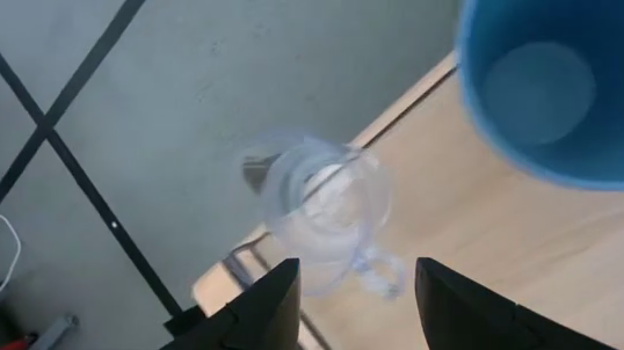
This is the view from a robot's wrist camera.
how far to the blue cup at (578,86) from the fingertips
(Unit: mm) around 160 millimetres
